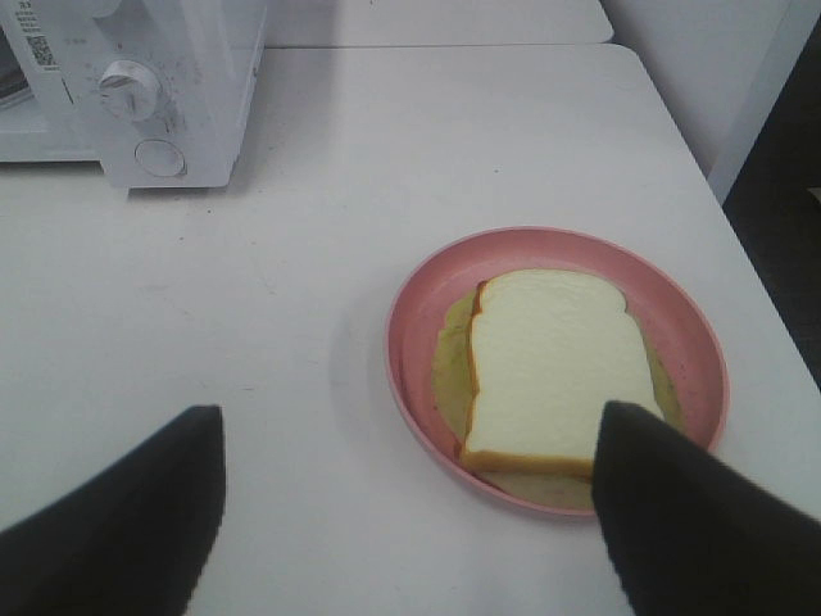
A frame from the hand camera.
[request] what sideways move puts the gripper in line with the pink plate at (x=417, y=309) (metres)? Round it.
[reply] 0.01 m to the right
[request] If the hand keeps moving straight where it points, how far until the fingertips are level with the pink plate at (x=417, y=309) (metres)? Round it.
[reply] 0.30 m
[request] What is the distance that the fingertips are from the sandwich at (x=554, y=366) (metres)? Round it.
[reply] 0.26 m
